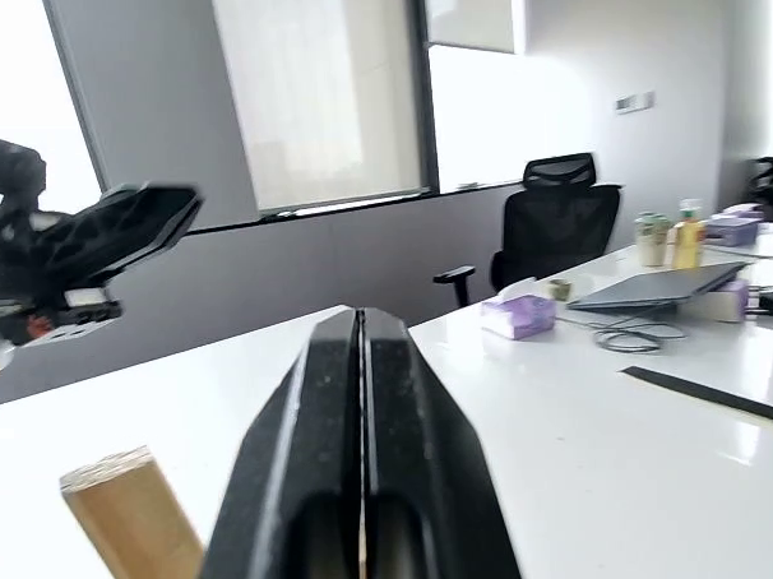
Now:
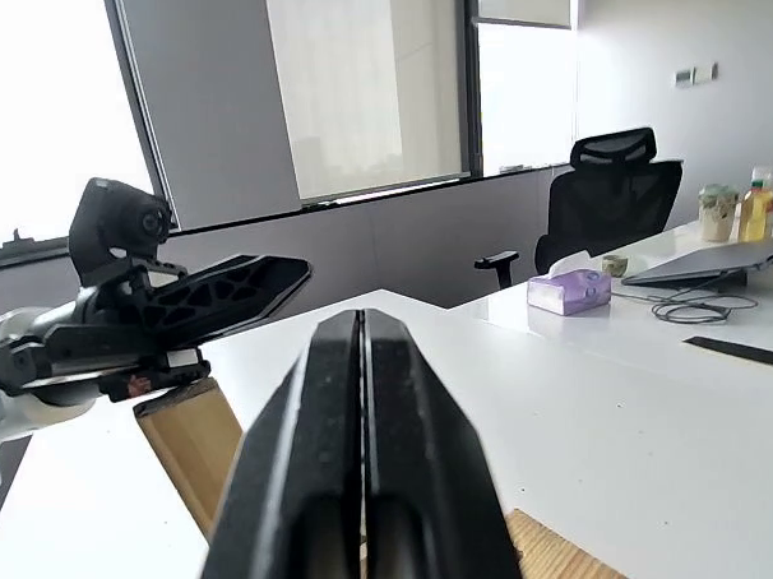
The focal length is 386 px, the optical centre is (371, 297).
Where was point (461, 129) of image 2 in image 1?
[419, 145]
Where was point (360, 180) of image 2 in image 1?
[319, 192]
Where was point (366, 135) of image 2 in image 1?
[326, 148]
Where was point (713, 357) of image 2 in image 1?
[648, 389]
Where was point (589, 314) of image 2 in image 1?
[536, 338]
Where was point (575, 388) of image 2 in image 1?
[523, 420]
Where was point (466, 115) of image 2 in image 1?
[424, 132]
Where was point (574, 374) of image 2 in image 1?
[522, 405]
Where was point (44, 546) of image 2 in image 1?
out of view
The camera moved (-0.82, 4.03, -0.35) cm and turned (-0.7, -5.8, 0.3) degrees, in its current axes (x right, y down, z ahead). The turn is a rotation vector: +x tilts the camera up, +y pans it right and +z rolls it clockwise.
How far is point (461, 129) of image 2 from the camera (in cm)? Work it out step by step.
Match in image 1: (419, 145)
Lens distortion: small
Corrected for the turn = (419, 145) rotated by (0.7, 5.8, -0.3) degrees = (459, 136)
Disparity in y = 136 - 129 = 7 px, too small to triangulate
Depth by eye: about 195.9 cm
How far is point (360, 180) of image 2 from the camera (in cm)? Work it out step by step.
Match in image 1: (319, 192)
Lens distortion: small
Corrected for the turn = (319, 192) rotated by (0.7, 5.8, -0.3) degrees = (358, 188)
Disparity in y = 188 - 180 = 8 px, too small to triangulate
Depth by eye: about 175.7 cm
